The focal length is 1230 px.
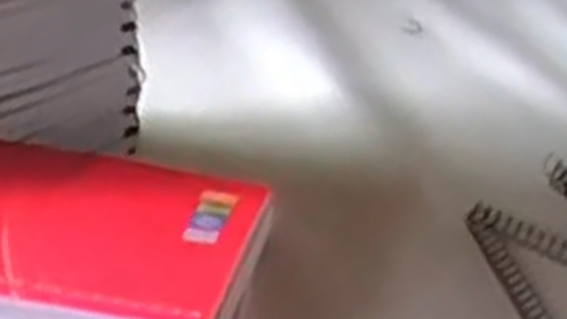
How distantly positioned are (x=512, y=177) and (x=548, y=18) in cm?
19.5

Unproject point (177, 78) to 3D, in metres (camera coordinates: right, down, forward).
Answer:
(-0.062, -0.049, 0.750)

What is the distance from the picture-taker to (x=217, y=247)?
16.46 inches

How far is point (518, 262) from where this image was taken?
23.39 inches

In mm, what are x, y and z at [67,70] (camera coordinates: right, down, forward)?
(-91, -38, 536)

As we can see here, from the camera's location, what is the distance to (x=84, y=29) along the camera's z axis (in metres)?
0.53

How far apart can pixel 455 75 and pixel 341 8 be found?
10.0 centimetres

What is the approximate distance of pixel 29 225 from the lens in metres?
0.43

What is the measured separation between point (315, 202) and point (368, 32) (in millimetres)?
172

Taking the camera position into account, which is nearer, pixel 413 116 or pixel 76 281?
pixel 76 281

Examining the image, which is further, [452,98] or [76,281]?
[452,98]

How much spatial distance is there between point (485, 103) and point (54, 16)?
291mm

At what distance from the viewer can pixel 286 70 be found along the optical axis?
0.74 m

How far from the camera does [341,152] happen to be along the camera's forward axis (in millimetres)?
679

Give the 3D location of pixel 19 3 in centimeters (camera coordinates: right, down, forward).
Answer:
(-10.4, -6.2, 50.7)

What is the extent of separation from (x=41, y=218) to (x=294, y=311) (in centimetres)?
17.9

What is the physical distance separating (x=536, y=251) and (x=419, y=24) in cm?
23.8

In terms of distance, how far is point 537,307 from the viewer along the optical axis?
56.7cm

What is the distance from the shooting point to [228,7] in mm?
798

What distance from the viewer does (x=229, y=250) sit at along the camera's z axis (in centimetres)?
41.7
